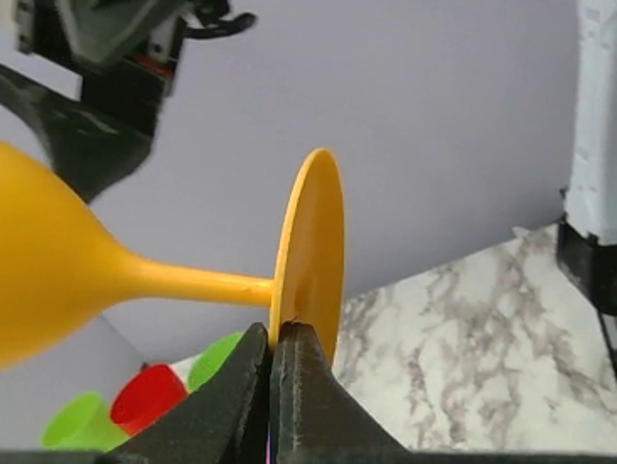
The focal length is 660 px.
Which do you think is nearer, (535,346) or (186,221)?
(535,346)

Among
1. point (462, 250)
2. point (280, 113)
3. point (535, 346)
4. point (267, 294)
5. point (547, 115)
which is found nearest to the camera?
point (267, 294)

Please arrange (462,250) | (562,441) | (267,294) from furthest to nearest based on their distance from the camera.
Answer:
(462,250), (562,441), (267,294)

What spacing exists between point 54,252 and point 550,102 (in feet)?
2.437

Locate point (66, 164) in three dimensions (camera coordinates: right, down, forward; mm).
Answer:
(-123, -34, 337)

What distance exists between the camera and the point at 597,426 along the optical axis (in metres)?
0.564

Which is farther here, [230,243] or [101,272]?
[230,243]

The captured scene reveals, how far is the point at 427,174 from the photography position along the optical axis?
879 mm

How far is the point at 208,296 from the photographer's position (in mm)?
168

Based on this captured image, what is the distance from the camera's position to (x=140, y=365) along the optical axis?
115.5 centimetres

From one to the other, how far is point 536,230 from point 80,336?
2.347 ft

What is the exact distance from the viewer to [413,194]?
0.898 m

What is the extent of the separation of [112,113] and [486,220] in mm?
637

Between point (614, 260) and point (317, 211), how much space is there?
42.1cm

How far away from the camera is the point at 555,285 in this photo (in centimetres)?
73.7

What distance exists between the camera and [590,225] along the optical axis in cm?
51.5

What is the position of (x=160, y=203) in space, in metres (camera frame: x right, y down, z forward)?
(-0.216, -0.041, 0.969)

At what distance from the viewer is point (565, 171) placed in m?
0.845

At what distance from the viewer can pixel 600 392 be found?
592mm

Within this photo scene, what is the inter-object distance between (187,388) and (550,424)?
351 millimetres

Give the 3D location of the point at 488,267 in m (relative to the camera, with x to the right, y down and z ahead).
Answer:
(0.226, 0.045, 0.832)

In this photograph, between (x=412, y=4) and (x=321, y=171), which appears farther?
(x=412, y=4)

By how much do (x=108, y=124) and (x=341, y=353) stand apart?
0.554 metres
